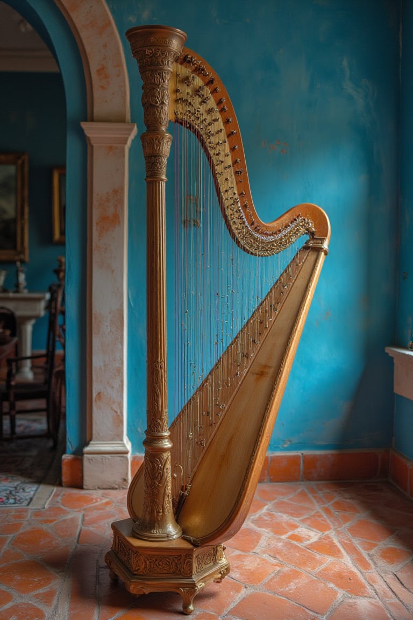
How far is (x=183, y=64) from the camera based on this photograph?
2312mm

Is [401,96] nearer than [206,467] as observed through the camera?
No

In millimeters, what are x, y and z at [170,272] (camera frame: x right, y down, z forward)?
(-223, -233, 3828)

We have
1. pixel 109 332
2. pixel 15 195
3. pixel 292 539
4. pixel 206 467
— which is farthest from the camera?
pixel 15 195

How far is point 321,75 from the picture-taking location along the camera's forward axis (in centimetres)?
389

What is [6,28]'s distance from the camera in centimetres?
706

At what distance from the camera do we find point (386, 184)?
13.1 feet

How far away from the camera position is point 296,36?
12.7ft

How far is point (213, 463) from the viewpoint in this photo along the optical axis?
8.25 ft

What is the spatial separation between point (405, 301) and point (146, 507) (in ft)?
7.44

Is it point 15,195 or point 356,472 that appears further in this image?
point 15,195

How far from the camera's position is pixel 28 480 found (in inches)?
155

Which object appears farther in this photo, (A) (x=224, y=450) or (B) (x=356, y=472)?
(B) (x=356, y=472)

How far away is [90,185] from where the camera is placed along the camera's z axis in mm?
3756

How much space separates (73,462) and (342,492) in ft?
5.41

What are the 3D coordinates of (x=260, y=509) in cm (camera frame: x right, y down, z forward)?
(30, 112, 350)

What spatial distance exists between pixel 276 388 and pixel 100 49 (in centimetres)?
231

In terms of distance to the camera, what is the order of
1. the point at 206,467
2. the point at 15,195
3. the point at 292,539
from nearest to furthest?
1. the point at 206,467
2. the point at 292,539
3. the point at 15,195

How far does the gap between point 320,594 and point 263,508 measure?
1003 mm

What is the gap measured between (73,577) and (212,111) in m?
2.04

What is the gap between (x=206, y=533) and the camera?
2.37 m

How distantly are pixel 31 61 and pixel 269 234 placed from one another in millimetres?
6505

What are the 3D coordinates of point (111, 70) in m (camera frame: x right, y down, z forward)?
(-0.56, -1.41, 3.68)
